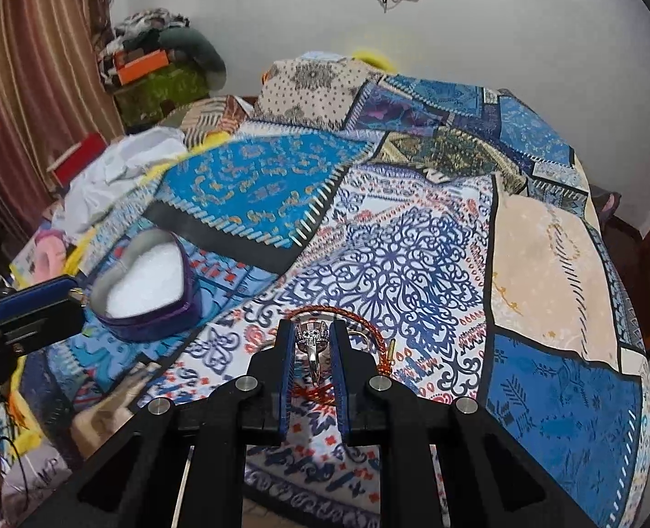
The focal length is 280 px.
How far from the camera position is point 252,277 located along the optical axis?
0.232 metres

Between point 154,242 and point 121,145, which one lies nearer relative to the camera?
point 154,242

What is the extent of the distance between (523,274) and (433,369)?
5.18 inches

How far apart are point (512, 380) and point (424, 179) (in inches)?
9.20

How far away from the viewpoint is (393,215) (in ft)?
0.775

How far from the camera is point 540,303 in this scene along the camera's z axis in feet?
0.580

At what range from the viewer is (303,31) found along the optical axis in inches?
43.05

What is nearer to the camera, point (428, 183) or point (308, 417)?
point (308, 417)

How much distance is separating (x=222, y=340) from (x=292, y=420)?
6.5 cm

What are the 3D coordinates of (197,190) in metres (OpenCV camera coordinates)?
(-0.147, -0.085, 0.294)

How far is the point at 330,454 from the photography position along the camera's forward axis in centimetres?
10.9

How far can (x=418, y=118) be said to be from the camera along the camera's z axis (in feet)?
1.789

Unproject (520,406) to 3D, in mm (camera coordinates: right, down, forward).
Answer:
(112, 80, 117)

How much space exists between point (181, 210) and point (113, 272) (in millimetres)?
106

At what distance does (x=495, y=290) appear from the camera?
0.599 ft

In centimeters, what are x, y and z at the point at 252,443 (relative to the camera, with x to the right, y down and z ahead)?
(-1.9, 5.0, 6.5)

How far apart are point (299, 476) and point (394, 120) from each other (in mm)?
632

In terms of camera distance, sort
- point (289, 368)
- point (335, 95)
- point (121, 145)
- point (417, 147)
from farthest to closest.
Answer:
point (121, 145) > point (335, 95) > point (417, 147) > point (289, 368)

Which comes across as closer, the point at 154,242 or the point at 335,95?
the point at 154,242

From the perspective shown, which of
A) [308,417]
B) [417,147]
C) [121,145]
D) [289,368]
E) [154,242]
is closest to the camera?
[289,368]

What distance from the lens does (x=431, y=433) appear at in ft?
0.215

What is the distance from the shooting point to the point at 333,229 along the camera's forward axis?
0.257 metres

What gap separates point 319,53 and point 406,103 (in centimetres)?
32.2
